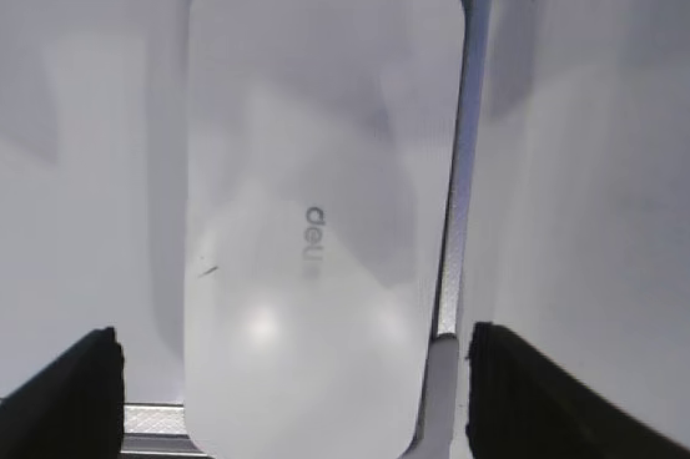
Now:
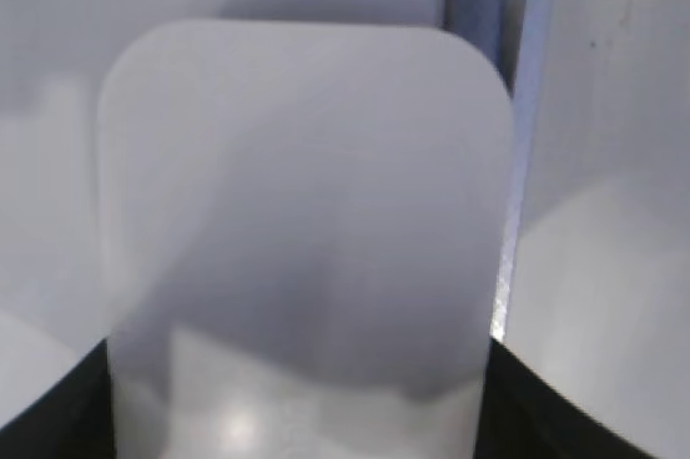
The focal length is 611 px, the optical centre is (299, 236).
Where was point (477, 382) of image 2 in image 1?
[441, 209]
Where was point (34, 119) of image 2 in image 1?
[128, 41]
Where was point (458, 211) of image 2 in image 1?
[428, 82]
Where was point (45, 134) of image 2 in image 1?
[135, 53]
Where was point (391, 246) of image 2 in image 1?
[382, 105]
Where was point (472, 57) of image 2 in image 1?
out of view
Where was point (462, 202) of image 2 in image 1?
[431, 76]
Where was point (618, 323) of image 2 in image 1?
[561, 221]
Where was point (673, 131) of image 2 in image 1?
[595, 65]
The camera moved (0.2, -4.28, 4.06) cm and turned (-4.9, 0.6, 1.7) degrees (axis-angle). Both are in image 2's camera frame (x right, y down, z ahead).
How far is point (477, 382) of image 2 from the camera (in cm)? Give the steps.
Same point in image 1: (441, 209)
Lens distortion: small
Corrected for the turn = (441, 209) rotated by (4.9, -0.6, -1.7) degrees = (434, 152)
Shift in y = 152 - 382 = -230 px
Pixels from centre = 152 - 236 = -84 px
Depth = (focal length * move down - pixels from centre * move ahead) / shift = (611 * (-4.28) - (-84) * 4.06) / (-230) = (-2615.08 - (-341.04)) / (-230) = -2274.04 / (-230) = 9.9 cm
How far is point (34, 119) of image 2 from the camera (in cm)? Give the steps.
Same point in image 1: (128, 41)
Lens distortion: small
Corrected for the turn = (128, 41) rotated by (4.9, -0.6, -1.7) degrees = (109, -14)
Shift in y = -14 - 119 = -133 px
Pixels from centre = -14 - 236 = -250 px
Depth = (focal length * move down - pixels from centre * move ahead) / shift = (611 * (-4.28) - (-250) * 4.06) / (-133) = (-2615.08 - (-1015)) / (-133) = -1600.08 / (-133) = 12.0 cm
